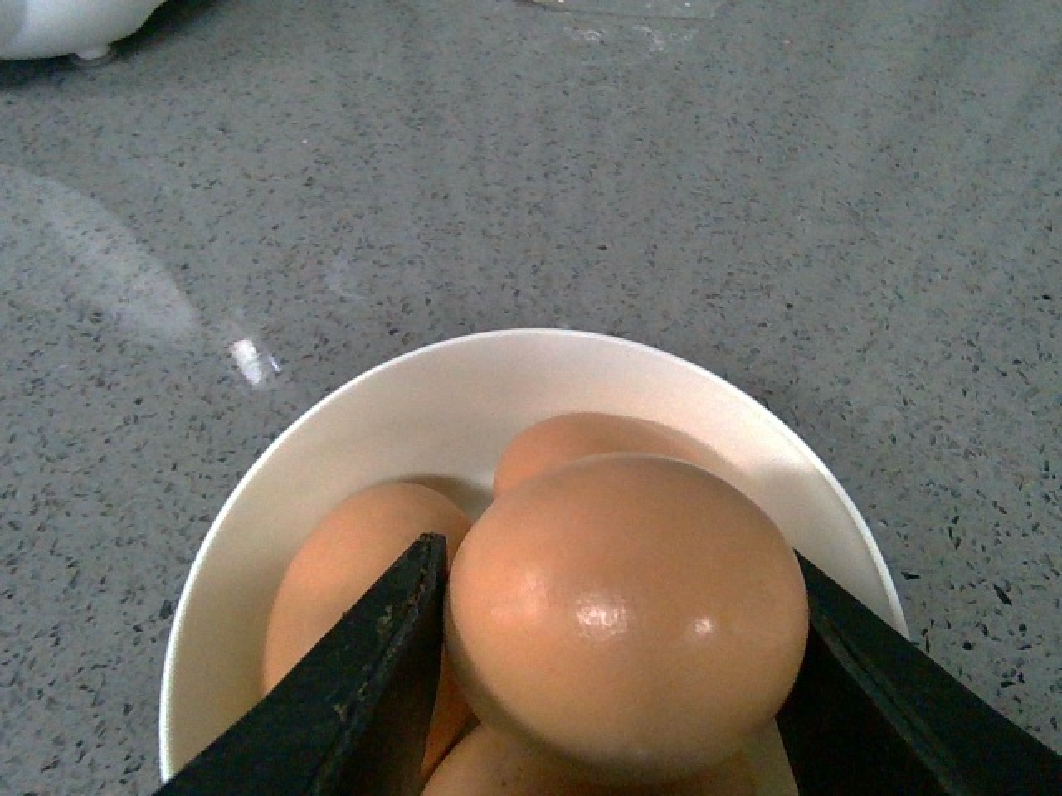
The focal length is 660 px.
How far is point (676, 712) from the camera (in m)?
0.070
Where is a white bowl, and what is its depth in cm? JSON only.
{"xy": [433, 415], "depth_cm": 13.6}
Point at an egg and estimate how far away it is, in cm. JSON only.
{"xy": [628, 597], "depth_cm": 7.3}
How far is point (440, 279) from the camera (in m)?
0.207
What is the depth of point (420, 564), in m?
0.087
